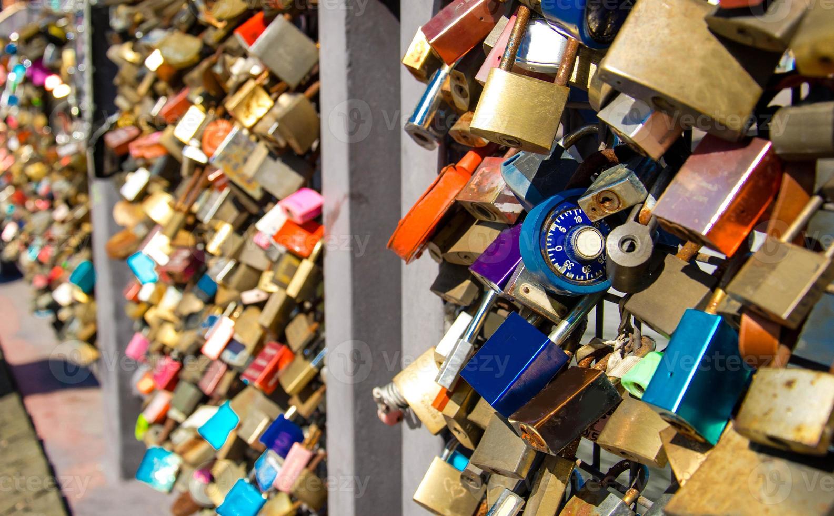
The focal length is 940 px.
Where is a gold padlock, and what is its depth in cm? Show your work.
Pixel: (522, 99)
Opposite edges: (509, 146), (529, 9)
Span in the image = √((529 - 509)² + (146 - 9)²) = 138 px
Physical span ≈ 6.4 cm
Distance = focal length × physical span / span in the image = 940 × 6.4 / 138 = 43.6 cm
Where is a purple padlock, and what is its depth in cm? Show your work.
Pixel: (499, 259)
Opposite edges: (484, 284), (520, 224)
Span in the image = √((520 - 484)² + (284 - 224)²) = 70 px
Physical span ≈ 3.7 cm
Distance = focal length × physical span / span in the image = 940 × 3.7 / 70 = 49.7 cm
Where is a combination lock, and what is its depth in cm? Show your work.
Pixel: (565, 246)
Opposite edges: (544, 201), (586, 293)
Span in the image = √((586 - 544)² + (293 - 201)²) = 101 px
Physical span ≈ 4.8 cm
Distance = focal length × physical span / span in the image = 940 × 4.8 / 101 = 44.7 cm
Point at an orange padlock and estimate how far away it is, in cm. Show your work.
Pixel: (433, 205)
Opposite edges: (396, 253), (490, 145)
Span in the image = √((490 - 396)² + (253 - 145)²) = 143 px
Physical span ≈ 8.0 cm
Distance = focal length × physical span / span in the image = 940 × 8.0 / 143 = 52.6 cm
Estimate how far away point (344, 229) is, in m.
0.69
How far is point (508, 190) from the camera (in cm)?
49.2
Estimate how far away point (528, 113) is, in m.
0.43
